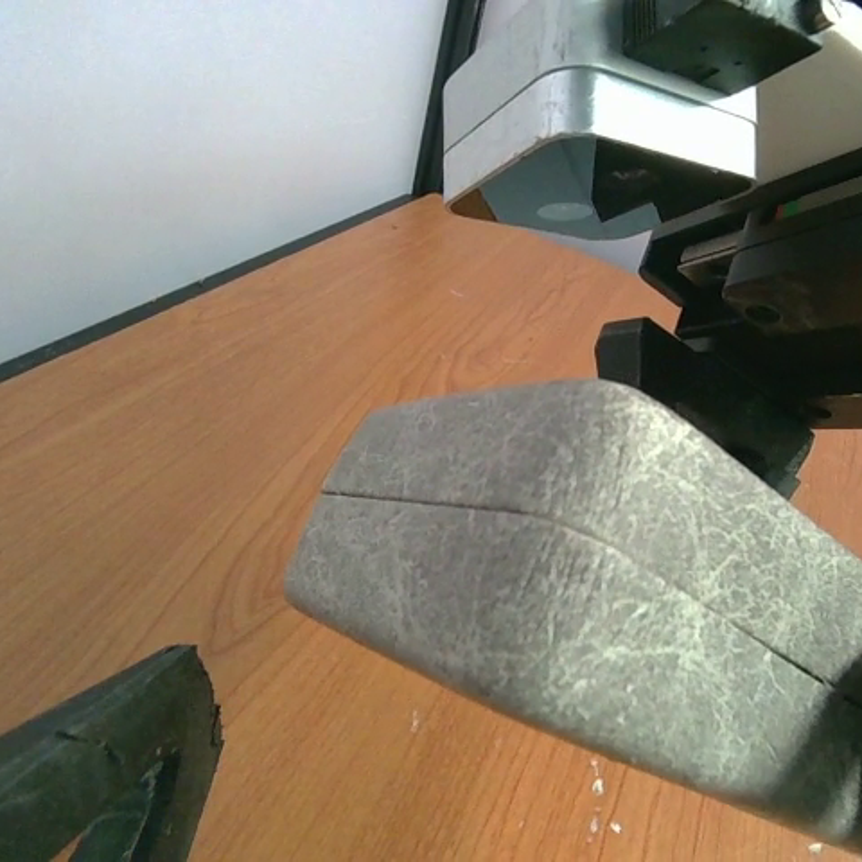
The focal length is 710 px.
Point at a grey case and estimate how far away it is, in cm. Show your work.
Pixel: (548, 546)
Opposite edges: (585, 744), (711, 442)
Span in the image = sqrt((711 - 585)^2 + (744 - 442)^2) = 327 px
Real span: about 3.1 cm
Depth = focal length * real span / span in the image = 710 * 3.1 / 327 = 6.7 cm
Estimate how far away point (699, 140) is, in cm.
10.1
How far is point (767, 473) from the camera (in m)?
0.179
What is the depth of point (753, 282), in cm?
13.6
